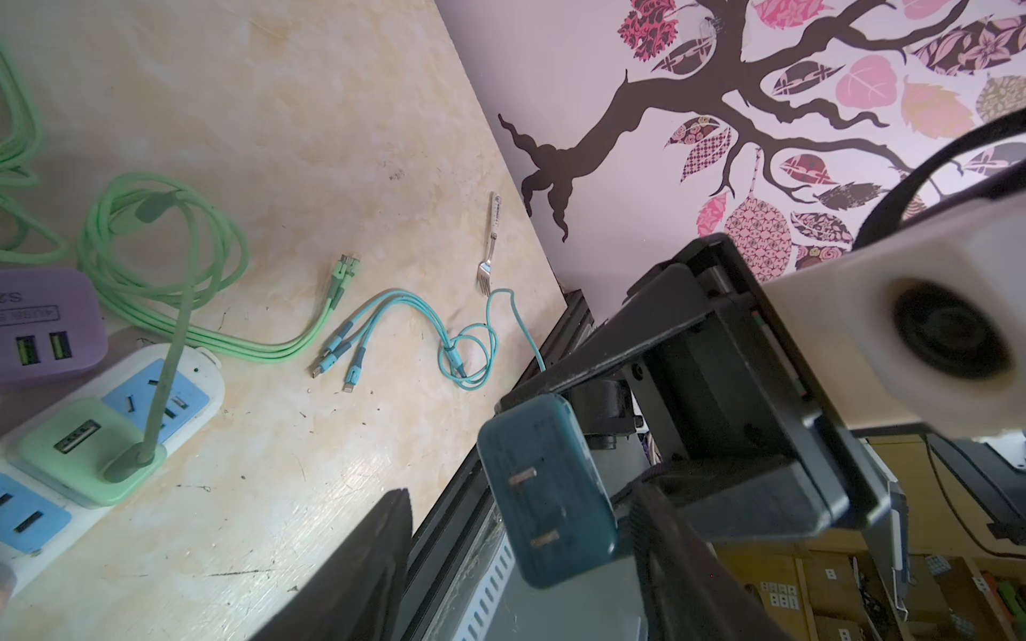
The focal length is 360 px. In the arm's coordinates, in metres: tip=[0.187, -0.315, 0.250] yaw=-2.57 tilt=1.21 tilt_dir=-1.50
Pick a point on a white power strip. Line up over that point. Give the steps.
White power strip: pixel (197, 366)
Where the gripper would land: (515, 511)
Error right in the picture: about -0.042 m
Error up in the picture: about 0.072 m
Picture right, in the arm's axes = (cos(yaw), sin(yaw)) = (cos(-2.57), sin(-2.57)) = (-0.841, -0.541)
Picture up, in the arm's axes = (-sin(yaw), cos(yaw)) = (0.541, -0.841)
Move = error right * picture right + error up * picture up = -0.042 * (-0.841, -0.541) + 0.072 * (0.541, -0.841) = (0.074, -0.038) m
Goal = tip + move = (0.187, -0.315) + (0.074, -0.038) = (0.261, -0.353) m
Length of the move = sqrt(0.074^2 + (-0.038)^2) = 0.083 m
Lined up before moving (within 0.02 m)? 0.083 >= 0.02, so no
